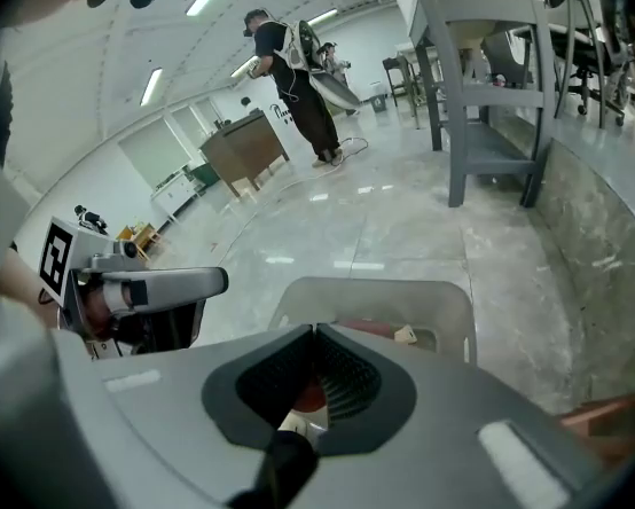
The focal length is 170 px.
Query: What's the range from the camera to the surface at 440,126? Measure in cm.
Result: 77.5
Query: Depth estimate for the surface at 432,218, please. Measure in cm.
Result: 62.2
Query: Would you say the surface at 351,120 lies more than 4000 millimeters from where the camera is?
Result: no
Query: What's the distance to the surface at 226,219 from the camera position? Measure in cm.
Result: 160.3
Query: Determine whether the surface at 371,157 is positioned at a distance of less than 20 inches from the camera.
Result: no
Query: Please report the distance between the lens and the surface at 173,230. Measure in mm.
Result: 2644
